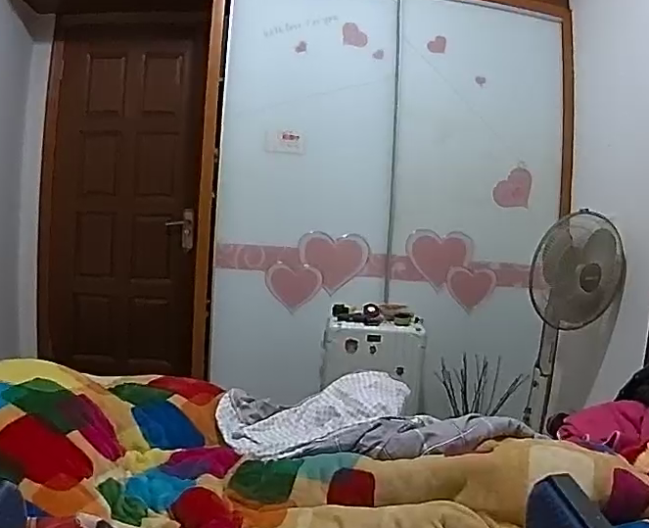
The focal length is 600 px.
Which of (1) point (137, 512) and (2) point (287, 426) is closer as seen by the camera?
(1) point (137, 512)

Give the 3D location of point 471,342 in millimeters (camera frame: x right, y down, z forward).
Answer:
(623, 323, 2484)

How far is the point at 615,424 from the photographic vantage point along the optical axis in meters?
1.468

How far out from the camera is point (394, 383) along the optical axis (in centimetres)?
142.6

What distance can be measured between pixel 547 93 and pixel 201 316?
69.73 inches

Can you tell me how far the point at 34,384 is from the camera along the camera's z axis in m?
1.047

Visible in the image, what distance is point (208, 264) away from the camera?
2.354 meters

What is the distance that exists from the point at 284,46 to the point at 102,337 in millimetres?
1702

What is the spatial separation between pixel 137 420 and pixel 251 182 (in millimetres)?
1387

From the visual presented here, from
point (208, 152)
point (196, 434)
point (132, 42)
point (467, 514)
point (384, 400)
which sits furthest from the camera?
point (132, 42)

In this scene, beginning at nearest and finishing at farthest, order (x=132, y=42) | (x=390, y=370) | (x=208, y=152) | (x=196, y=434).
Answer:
(x=196, y=434) < (x=390, y=370) < (x=208, y=152) < (x=132, y=42)

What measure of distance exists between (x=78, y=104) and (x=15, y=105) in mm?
345

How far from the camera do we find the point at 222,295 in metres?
2.398

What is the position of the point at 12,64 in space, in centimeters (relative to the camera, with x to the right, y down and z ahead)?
(-147.5, -99.2, 251.0)

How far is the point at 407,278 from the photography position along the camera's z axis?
2.454m

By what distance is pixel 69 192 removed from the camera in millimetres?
2866

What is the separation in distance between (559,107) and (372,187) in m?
0.942

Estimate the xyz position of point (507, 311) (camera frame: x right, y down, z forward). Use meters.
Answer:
(0.786, 0.192, 2.497)

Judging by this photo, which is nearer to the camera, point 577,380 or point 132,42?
point 577,380

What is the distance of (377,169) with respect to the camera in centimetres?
242.3

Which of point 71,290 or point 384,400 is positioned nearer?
point 384,400

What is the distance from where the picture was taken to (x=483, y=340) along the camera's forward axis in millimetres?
2488

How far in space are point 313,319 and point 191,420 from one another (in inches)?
48.18
